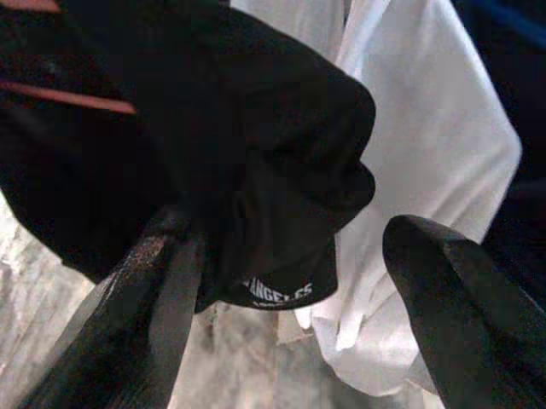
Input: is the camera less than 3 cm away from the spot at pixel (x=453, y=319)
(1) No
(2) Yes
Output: (1)
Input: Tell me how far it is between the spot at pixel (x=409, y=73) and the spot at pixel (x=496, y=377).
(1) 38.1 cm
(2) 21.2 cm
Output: (2)
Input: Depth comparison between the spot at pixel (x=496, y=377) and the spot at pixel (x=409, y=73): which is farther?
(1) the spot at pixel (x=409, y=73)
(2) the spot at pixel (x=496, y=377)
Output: (1)
